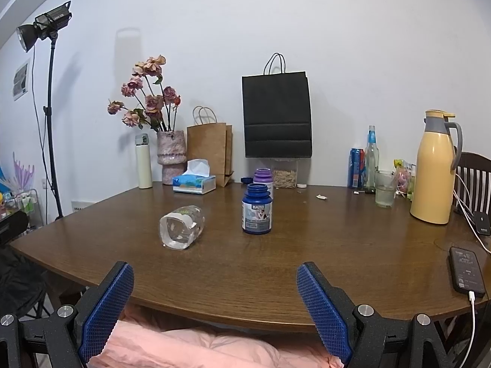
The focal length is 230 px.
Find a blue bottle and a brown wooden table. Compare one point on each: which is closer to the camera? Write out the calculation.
Blue bottle: pixel (257, 209), depth ≈ 45.3 cm
Brown wooden table: pixel (332, 252), depth ≈ 37.1 cm
Depths: 37.1 < 45.3
Closer to the camera: brown wooden table
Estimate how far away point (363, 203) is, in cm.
62.5
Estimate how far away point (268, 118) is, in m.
0.797
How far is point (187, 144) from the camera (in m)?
1.010
